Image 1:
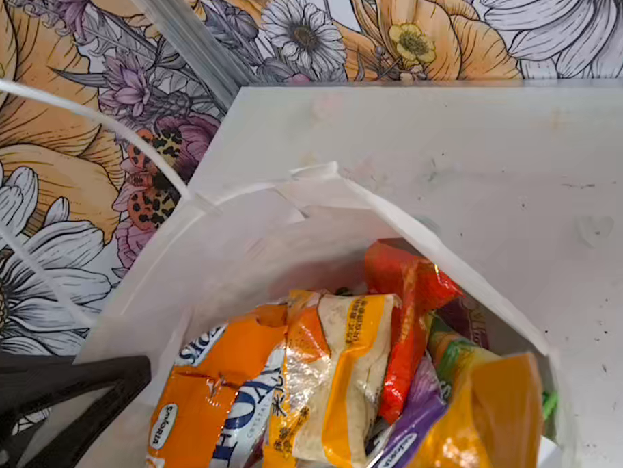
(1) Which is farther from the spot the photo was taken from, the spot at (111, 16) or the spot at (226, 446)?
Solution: the spot at (111, 16)
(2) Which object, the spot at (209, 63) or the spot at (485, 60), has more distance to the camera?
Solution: the spot at (209, 63)
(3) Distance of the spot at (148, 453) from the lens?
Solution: 25.5 cm
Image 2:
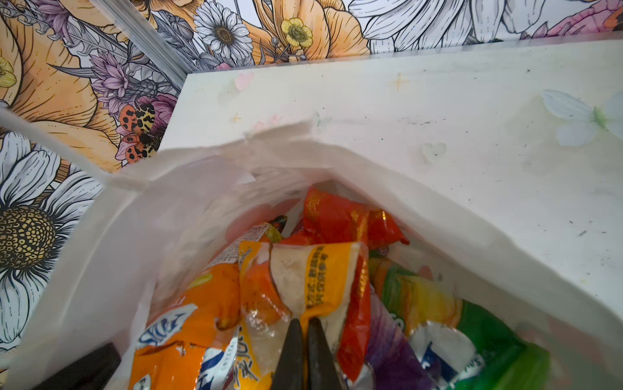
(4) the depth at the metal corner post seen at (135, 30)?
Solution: 48.5 cm
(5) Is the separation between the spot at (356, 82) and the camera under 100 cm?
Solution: yes
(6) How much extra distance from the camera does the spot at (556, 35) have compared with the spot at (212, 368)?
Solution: 20.0 cm
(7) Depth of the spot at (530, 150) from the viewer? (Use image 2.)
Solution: 28.9 cm
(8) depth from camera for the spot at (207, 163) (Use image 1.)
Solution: 77.4 cm
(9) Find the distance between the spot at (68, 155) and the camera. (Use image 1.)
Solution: 70.3 cm
